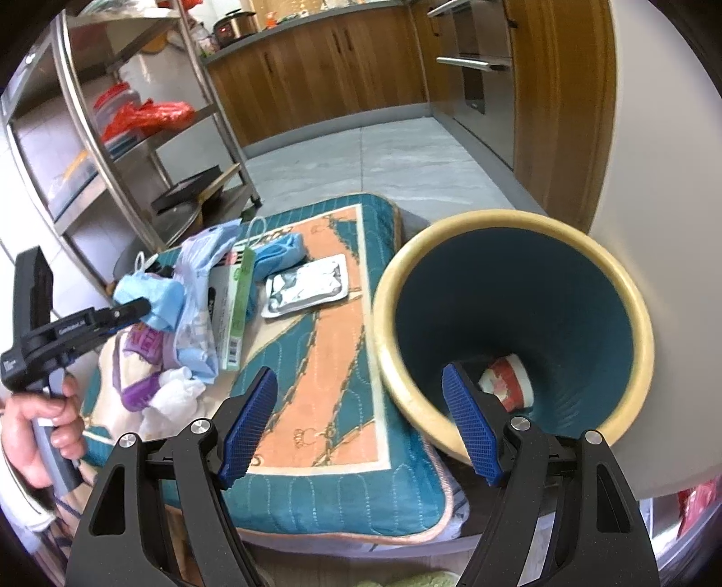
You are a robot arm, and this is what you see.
Query: Please report the distance between the lens and the green-edged box at (232, 307). Use m. Number only.
Result: 0.245
Query: Let me know the depth of the red-and-white cup at (505, 379). Use m. Number only.
Result: 0.369
Query: The teal wastebasket at (518, 289) to the teal-and-orange cushion at (315, 384), how far? Use m. Number only.
Result: 0.261
Query: Length of the straight line joining the foil pouch at (307, 284) and the green-edged box at (232, 307)? Use m. Number only.
Result: 0.082
Query: How far is point (412, 113) from point (257, 324)? Use m. Number only.
Result: 1.593
